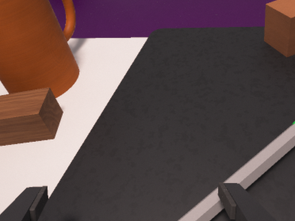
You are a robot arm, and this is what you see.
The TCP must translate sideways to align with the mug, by 83 mm to the left.
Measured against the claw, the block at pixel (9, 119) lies left.
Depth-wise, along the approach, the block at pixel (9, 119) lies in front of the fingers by 74 mm.
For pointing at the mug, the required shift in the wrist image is up.
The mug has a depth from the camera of 215 mm.
